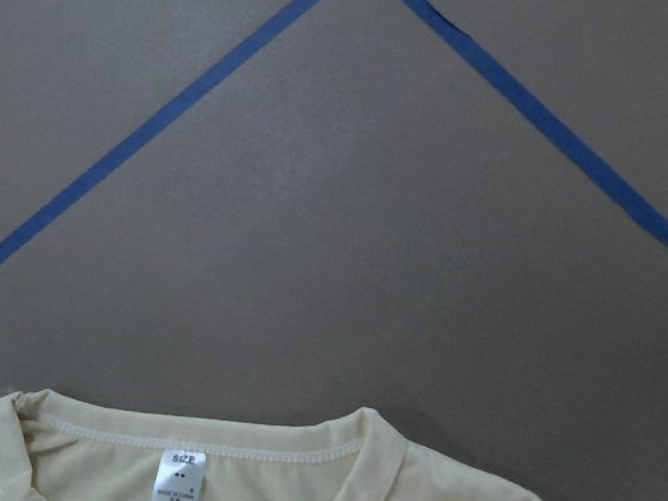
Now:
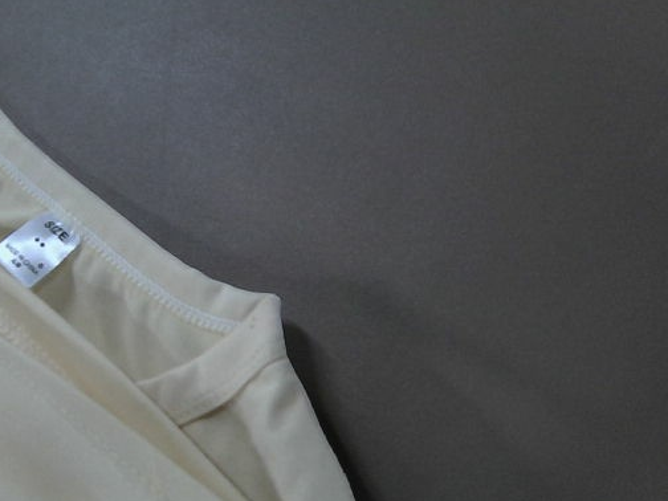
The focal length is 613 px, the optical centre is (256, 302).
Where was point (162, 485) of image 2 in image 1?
out of view
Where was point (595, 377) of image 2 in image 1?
out of view
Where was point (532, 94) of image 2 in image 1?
out of view
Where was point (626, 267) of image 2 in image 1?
out of view
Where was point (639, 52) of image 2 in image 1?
out of view
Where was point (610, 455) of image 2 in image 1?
out of view
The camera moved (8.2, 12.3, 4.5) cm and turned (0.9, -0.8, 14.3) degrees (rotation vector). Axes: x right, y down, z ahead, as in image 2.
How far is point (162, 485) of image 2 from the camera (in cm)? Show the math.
Same point in image 1: out of view, so can't triangulate
Estimated depth ≈ 18.3 cm
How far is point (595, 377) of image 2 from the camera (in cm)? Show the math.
Same point in image 1: out of view, so can't triangulate
Estimated depth ≈ 17.8 cm
